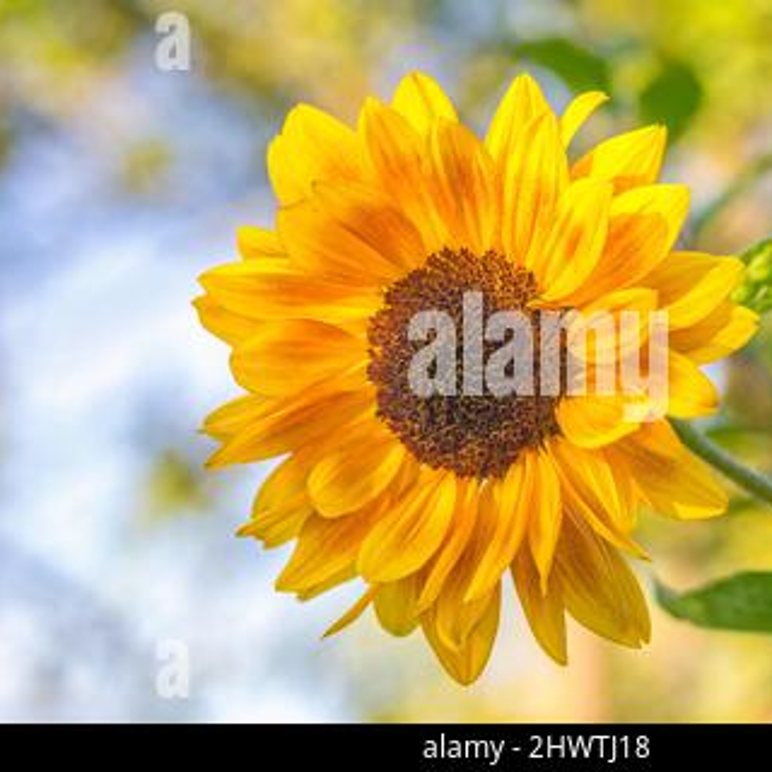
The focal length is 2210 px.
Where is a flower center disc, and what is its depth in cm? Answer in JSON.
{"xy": [459, 411], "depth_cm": 56.3}
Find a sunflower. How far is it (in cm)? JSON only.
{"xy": [461, 449], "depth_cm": 56.2}
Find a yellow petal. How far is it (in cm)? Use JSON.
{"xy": [285, 293], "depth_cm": 55.7}
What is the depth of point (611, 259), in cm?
53.1
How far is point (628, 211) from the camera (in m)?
0.53
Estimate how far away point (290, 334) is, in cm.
55.0
